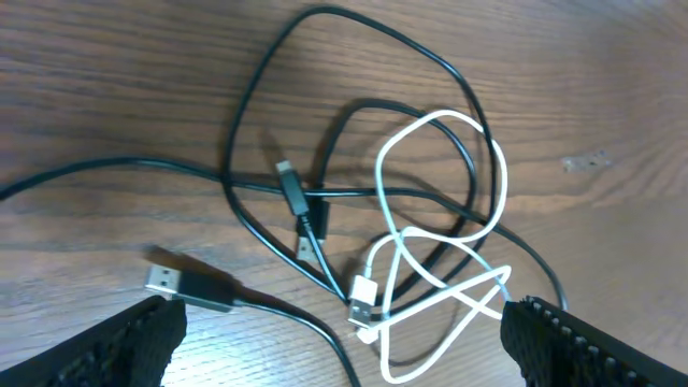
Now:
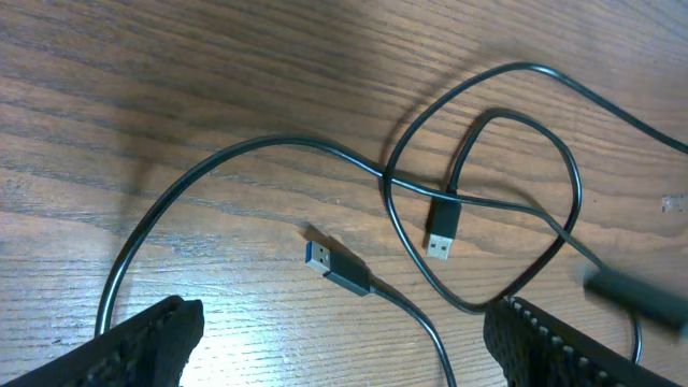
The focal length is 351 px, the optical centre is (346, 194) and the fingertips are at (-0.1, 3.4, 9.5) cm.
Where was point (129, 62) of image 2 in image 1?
out of view
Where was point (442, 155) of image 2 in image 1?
[304, 151]
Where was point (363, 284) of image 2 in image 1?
[227, 300]
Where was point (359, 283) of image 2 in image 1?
[221, 300]
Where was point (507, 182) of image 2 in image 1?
[388, 167]
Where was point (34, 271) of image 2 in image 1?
out of view
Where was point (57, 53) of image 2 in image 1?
out of view
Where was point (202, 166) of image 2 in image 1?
out of view
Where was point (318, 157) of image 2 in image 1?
[152, 175]
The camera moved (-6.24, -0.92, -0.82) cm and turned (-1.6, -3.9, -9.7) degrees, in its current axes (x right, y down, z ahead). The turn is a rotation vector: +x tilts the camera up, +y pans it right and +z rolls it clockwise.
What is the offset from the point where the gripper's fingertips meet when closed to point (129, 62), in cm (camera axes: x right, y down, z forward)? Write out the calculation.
Match in image 1: out of view, so can't triangulate
Depth by eye ~ 14.1 cm
Right of the camera ~ -8.9 cm
Down from the camera ~ -5.3 cm
From the fingertips = (right, down, depth) - fingertips = (-8.9, -5.3, 14.1) - (-0.1, 3.4, 9.5) = (-8.8, -8.7, 4.6) cm
Would the fingertips close on that exact spot? no
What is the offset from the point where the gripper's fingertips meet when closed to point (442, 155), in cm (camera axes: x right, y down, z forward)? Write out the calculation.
Match in image 1: (304, 151)
Lens distortion: small
With the camera's turn undone = (304, 151) rotated by (1.6, 3.9, 9.7) degrees = (336, 137)
Parallax in x = 336 - 442 = -106 px
Pixels from centre = 336 - 346 = -10 px
Depth = (focal length * move right - pixels from centre * move ahead) / parallax = (351 * (-6.24) - (-10) * (-0.82)) / (-106) = (-2190.24 - 8.2) / (-106) = -2198.44 / (-106) = 20.7 cm
Right of the camera = (x - centre x) * depth / focal length = (442 - 346) * 20.7 / 351 = 5.7 cm
Down from the camera = (y - centre y) * depth / focal length = (155 - 194) * 20.7 / 351 = -2.3 cm
From the fingertips = (right, down, depth) - fingertips = (5.7, -2.3, 20.7) - (-0.1, 3.4, 9.5) = (5.8, -5.7, 11.2) cm
Would the fingertips close on that exact spot? no
